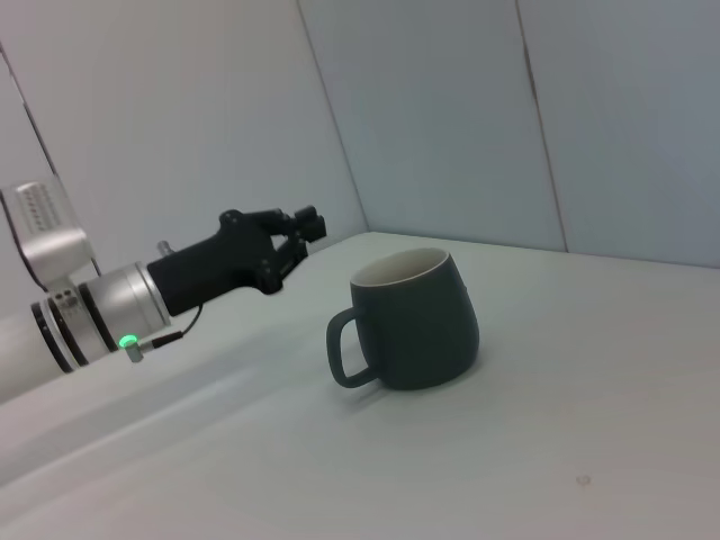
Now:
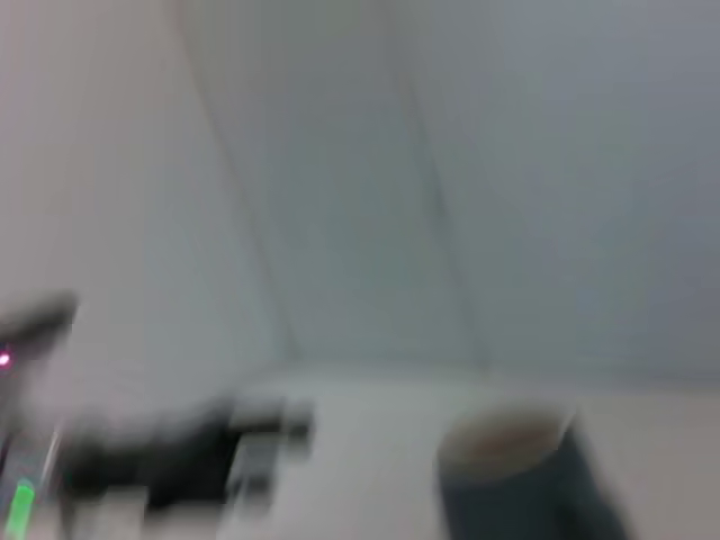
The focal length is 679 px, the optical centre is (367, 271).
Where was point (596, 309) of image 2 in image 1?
[675, 218]
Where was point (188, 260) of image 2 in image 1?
[250, 150]
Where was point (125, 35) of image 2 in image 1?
out of view
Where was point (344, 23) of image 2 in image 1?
out of view
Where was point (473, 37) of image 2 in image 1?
out of view
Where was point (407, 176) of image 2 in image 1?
[482, 67]
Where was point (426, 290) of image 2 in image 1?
[492, 192]
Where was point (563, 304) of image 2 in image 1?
[639, 211]
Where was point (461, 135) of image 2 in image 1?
[545, 22]
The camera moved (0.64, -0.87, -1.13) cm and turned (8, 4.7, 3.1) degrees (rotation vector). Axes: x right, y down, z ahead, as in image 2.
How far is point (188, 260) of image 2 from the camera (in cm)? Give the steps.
Same point in image 1: (250, 150)
Lens distortion: small
Without the rotation = (250, 150) rotated by (-8, -4.7, -3.1) degrees = (190, 253)
Shift in y = 253 − 260 = -7 px, too small to triangulate
Depth by eye ≈ 93.9 cm
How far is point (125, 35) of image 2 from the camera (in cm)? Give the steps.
Same point in image 1: out of view, so can't triangulate
Depth by eye ≈ 89.2 cm
